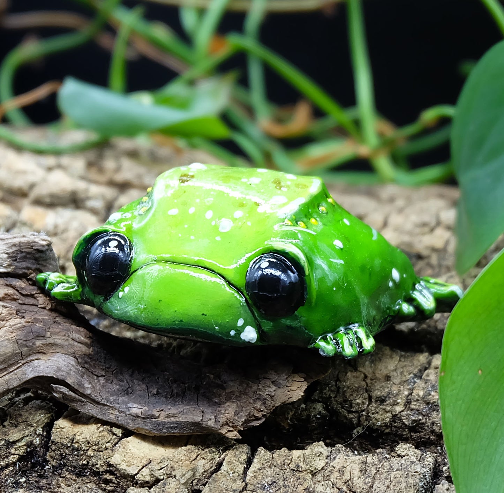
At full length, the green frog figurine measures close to 3 inches.
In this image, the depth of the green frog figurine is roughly 5 inches.
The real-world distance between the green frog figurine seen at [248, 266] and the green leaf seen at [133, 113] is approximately 4 inches.
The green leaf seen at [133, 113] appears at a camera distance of 9 inches.
